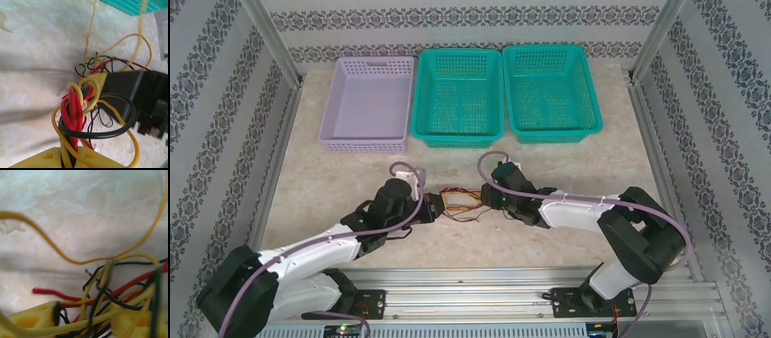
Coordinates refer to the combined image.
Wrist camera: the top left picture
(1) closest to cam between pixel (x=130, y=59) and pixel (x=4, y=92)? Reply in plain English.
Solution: Pixel (x=4, y=92) is in front.
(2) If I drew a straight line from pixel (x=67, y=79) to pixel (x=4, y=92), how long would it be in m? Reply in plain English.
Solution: Best guess: 0.095 m.
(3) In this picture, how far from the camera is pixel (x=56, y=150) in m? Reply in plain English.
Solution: The depth is 0.083 m.
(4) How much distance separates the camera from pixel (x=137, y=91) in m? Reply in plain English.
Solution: It's about 0.172 m away.
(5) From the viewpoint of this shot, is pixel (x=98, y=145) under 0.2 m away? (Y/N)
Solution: N
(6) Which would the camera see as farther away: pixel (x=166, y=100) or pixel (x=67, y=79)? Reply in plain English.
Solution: The farther one is pixel (x=67, y=79).
